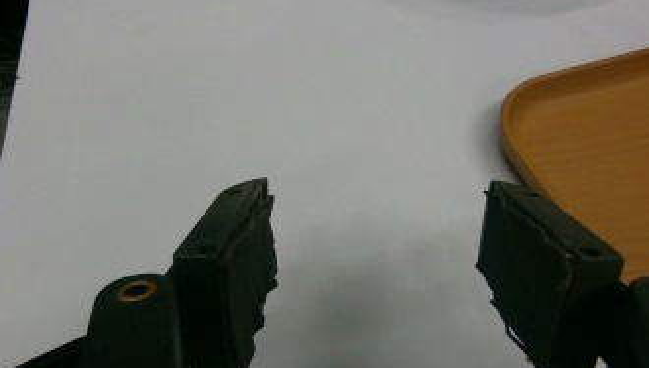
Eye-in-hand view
Q1. what depth is the point at (494,162) at
Answer in cm.
A1. 18.0 centimetres

Q2. How far from the camera would you say the point at (431,325) is, in cm?
A2. 14.0 centimetres

Q3. Estimate the distance between the camera and the point at (201,38). Answer in cm.
A3. 24.8 centimetres

